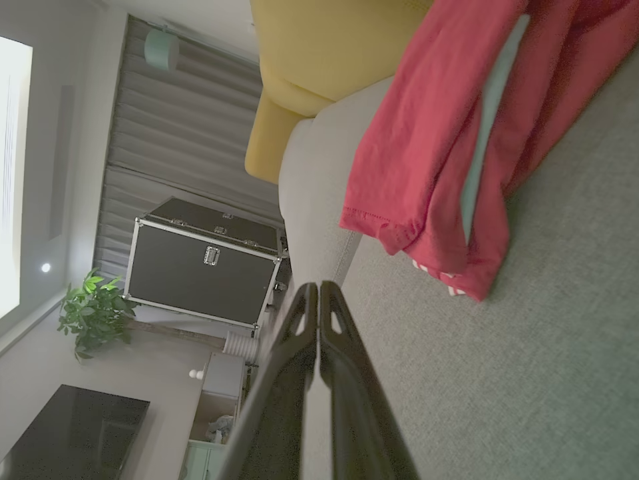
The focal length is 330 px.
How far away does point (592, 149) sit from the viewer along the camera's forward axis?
15.1 centimetres

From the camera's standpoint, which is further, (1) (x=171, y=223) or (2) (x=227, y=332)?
(2) (x=227, y=332)

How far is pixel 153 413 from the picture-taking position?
8.581 ft

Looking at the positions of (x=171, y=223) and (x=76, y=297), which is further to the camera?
(x=76, y=297)

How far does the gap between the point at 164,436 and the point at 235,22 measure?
3024 millimetres

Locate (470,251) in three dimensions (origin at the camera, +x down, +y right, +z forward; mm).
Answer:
(6, 83, 181)

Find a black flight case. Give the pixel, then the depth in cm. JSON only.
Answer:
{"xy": [201, 264], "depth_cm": 268.9}

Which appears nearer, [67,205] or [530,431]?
[530,431]

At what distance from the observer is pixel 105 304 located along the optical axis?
9.987ft

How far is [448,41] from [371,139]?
72mm

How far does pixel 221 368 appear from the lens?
289.8cm

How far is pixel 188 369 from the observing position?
10.575 feet

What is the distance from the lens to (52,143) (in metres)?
2.980

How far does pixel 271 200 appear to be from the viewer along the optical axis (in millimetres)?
3725

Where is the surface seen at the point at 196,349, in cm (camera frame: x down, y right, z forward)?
(121.4, -137.1, 352.5)

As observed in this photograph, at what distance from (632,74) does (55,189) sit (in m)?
4.105

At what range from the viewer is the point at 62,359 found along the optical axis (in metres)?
2.790

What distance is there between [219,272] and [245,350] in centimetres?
110.6
